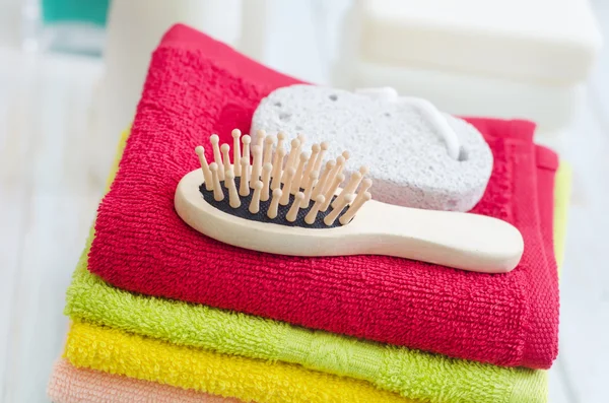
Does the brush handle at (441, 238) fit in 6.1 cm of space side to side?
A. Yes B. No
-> A
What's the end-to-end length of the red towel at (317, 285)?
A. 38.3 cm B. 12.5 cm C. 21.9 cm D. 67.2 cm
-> C
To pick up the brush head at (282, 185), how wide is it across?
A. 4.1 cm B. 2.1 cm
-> A
